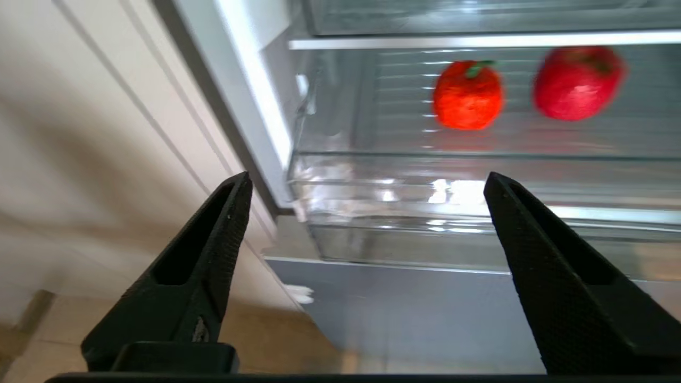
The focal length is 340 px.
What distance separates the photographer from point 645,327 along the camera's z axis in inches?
2.52

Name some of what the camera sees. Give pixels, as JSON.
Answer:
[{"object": "fridge drawer", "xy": [452, 197]}]

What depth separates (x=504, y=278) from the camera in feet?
1.22

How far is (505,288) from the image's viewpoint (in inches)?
15.73

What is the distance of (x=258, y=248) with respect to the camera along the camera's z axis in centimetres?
58.5

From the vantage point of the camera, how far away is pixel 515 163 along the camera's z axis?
0.36 meters

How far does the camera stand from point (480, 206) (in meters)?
0.38

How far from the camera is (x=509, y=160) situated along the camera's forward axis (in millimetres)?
358
